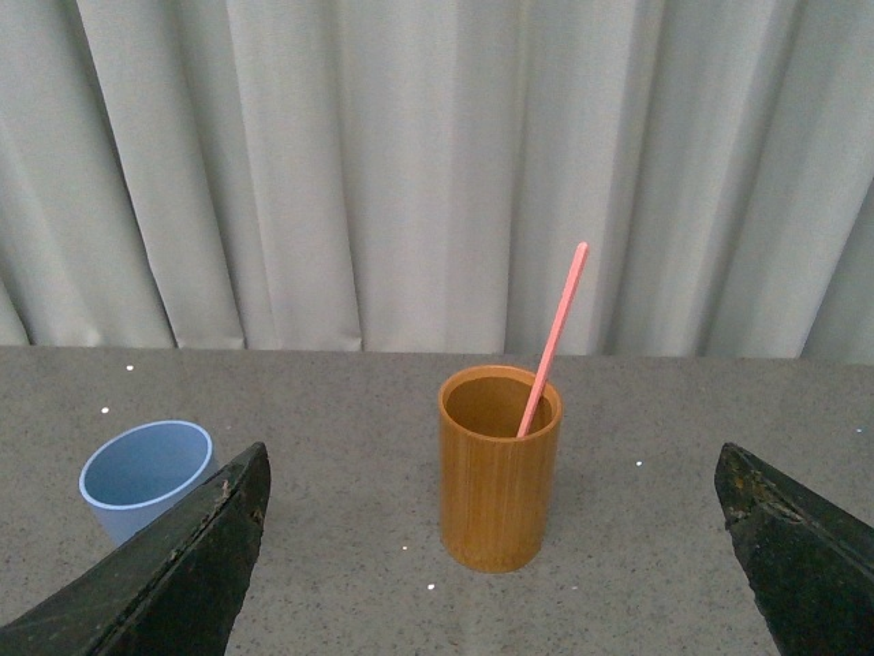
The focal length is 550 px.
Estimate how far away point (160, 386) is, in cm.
59.3
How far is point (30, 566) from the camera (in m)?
0.40
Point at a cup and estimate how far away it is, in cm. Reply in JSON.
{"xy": [496, 474], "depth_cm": 34.4}
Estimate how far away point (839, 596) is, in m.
0.07
